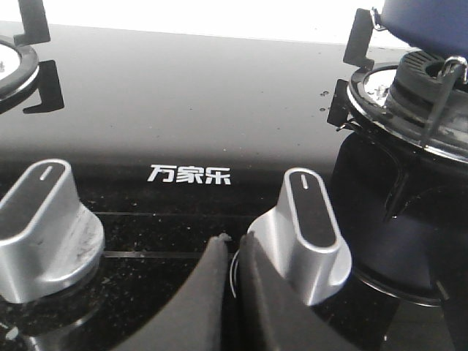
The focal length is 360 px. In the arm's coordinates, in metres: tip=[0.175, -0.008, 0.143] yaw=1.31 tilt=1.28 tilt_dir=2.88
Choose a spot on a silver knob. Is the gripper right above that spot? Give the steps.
Silver knob: pixel (307, 234)
Where the gripper would land: (229, 322)
Error right in the image: about 0.026 m
Error up in the image: about 0.009 m
Image right, in the arm's axes = (cos(yaw), sin(yaw)) = (cos(1.31), sin(1.31)) = (0.258, 0.966)
Image up, in the arm's axes = (-sin(yaw), cos(yaw)) = (-0.966, 0.258)
Move = error right * image right + error up * image up = 0.026 * (0.258, 0.966) + 0.009 * (-0.966, 0.258) = (-0.002, 0.027) m
Goal = tip + move = (0.175, -0.008) + (-0.002, 0.027) = (0.173, 0.019) m
Distance to move = sqrt((-0.002)^2 + 0.027^2) = 0.027 m
Lined up (within 0.02 m)? 0.027 >= 0.02, so no
